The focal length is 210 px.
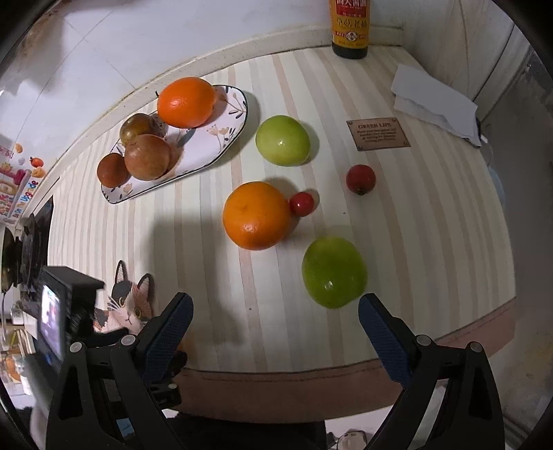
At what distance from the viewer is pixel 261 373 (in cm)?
19.4

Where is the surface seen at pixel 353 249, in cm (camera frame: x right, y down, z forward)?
(6.3, 1.1, 16.4)

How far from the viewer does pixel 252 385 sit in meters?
0.19

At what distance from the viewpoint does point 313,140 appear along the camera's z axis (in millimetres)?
231

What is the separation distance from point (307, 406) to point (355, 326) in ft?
0.35

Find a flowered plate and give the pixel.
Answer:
[207, 145]

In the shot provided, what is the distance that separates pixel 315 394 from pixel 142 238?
0.29 m

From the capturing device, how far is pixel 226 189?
0.788 ft

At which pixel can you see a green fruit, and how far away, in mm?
(333, 272), 155 mm

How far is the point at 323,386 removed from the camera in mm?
179

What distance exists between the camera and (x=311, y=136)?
0.23m

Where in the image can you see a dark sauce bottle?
[349, 27]

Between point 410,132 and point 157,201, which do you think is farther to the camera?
point 157,201

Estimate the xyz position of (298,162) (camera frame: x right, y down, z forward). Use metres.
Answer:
(0.024, -0.073, 0.206)

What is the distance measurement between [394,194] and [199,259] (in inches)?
8.91

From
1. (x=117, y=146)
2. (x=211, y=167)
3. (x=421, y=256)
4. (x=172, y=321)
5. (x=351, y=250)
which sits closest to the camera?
(x=172, y=321)

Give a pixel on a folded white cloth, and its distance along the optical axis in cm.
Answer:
(435,100), 18.8 cm

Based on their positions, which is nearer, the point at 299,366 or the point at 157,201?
the point at 299,366

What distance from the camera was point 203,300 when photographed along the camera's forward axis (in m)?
0.22

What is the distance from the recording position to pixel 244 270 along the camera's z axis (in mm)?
219

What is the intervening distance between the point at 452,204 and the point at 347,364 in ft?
0.70
